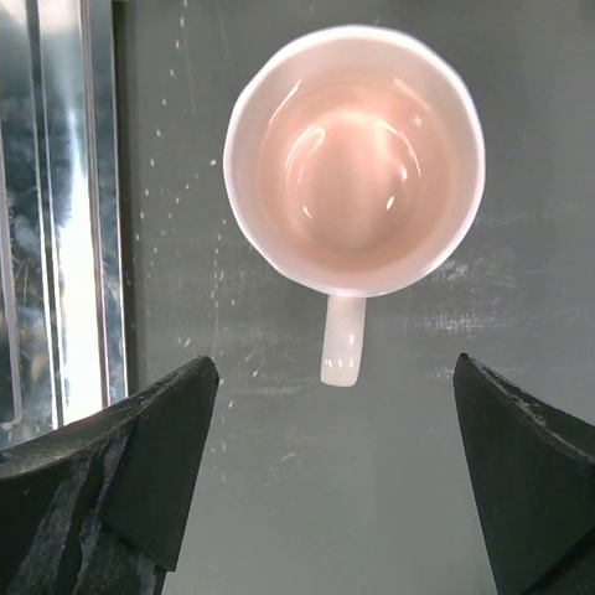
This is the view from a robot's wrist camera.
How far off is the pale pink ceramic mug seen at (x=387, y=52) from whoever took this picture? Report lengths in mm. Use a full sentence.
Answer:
The camera sees the pale pink ceramic mug seen at (x=387, y=52) at a depth of 160 mm.
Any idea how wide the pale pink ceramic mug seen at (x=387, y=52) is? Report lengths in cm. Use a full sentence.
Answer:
For the pale pink ceramic mug seen at (x=387, y=52), the width is 8.5 cm.
